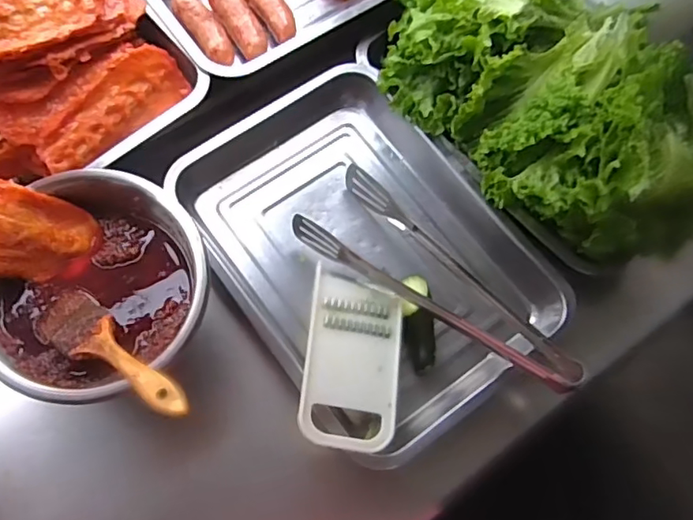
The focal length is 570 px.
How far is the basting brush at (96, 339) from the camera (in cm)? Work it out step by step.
Opposite edges: (40, 317), (189, 407)
Physical span across the view ≈ 13.7 cm
Span in pixels = √((189 - 40)² + (407 - 317)²) = 174 px
Depth = focal length × physical span / span in pixels = 570 × 13.7 / 174 = 44.9 cm
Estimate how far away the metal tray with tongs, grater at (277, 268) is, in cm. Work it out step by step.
Opposite edges: (248, 116), (482, 401)
Physical span across the view ≈ 36.3 cm
Span in pixels = √((482 - 248)² + (401 - 116)²) = 369 px
Depth = focal length × physical span / span in pixels = 570 × 36.3 / 369 = 56.1 cm
